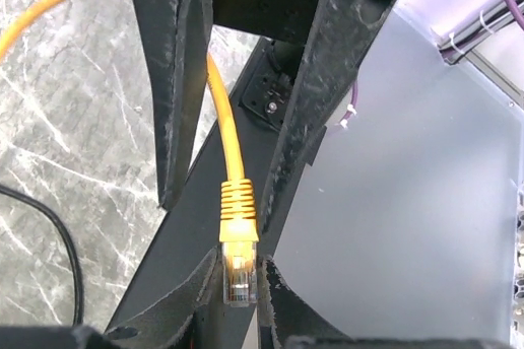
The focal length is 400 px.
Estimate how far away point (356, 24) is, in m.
0.100
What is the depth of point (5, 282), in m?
0.309
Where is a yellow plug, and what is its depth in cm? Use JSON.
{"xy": [239, 236], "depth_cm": 13.6}
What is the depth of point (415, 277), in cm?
50.8
